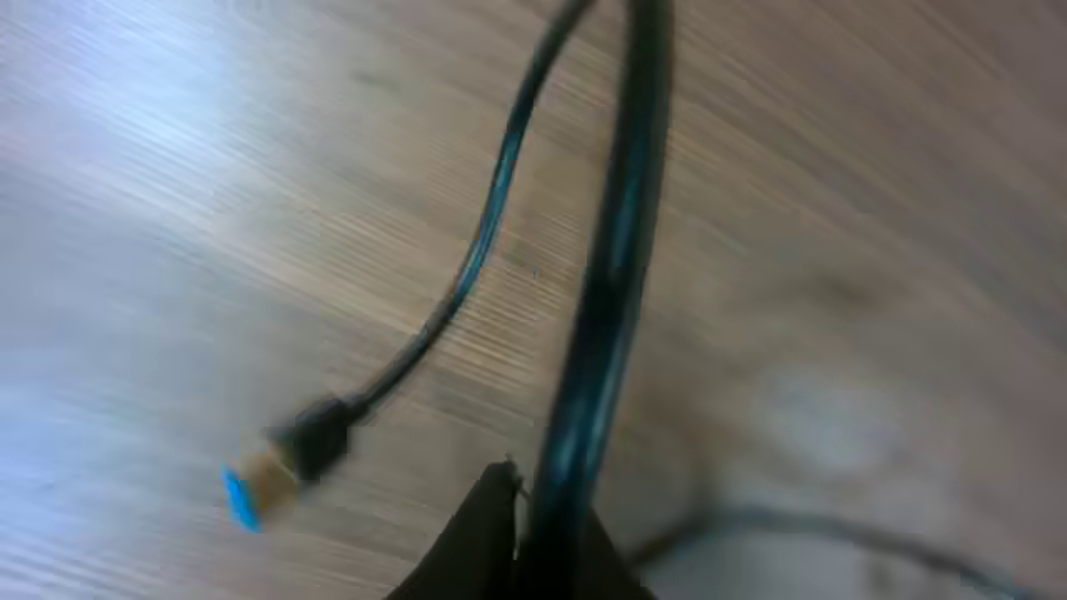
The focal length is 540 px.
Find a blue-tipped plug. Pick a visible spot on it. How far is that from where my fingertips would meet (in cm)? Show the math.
Where the fingertips would meet: pixel (529, 492), depth ≈ 9.5 cm
Blue-tipped plug: pixel (279, 472), depth ≈ 21.4 cm
Ahead = object depth - fingertip depth = 21.4 - 9.5 = 11.9 cm
Right of the fingertips ≈ -10.1 cm
Down from the fingertips ≈ 3.4 cm
Straight-line distance = sqrt(ahead^2 + right^2 + down^2) = sqrt(11.9^2 + (-10.1)^2 + 3.4^2) = 16.0 cm
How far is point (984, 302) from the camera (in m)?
0.283
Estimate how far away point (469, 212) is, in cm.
21.8
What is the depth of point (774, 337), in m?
0.257
